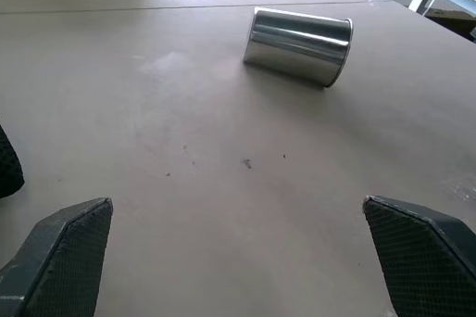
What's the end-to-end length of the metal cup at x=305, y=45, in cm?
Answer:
7.8 cm.
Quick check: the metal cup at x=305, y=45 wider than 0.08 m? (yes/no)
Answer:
No.
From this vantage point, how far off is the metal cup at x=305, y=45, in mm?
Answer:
286 mm.
